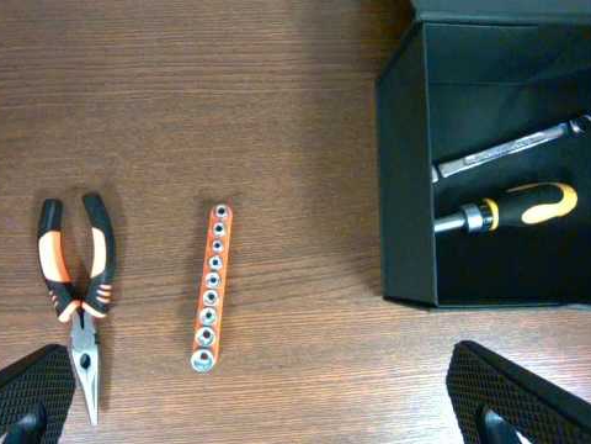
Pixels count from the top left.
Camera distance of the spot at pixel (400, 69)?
291 mm

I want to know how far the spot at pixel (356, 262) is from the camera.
318 mm

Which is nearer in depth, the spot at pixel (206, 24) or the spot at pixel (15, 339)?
The spot at pixel (15, 339)

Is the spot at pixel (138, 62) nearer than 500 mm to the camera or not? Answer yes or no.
Yes

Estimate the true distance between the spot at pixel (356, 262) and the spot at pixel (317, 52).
176 mm

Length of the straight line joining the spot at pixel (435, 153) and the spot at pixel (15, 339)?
357 mm

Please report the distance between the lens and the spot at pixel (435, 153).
335 mm

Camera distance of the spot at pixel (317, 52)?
336 mm

